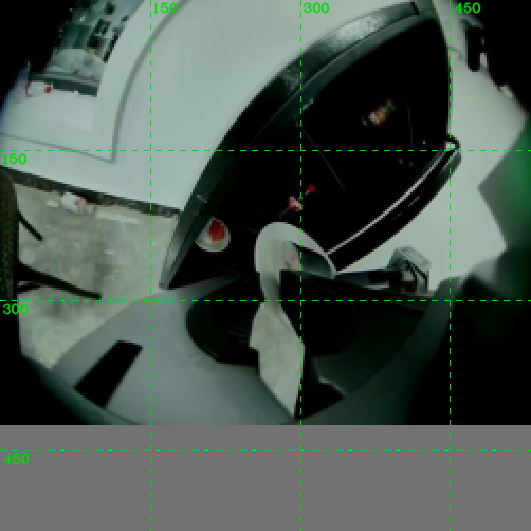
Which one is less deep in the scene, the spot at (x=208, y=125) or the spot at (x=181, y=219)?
the spot at (x=181, y=219)
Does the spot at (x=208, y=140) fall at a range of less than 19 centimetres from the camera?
no
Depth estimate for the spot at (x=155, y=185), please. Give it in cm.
40.5 centimetres
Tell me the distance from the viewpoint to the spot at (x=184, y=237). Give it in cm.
16.1 centimetres
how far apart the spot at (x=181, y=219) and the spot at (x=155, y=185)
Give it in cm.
45.8 centimetres
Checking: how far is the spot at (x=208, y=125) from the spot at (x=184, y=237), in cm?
35.4 centimetres
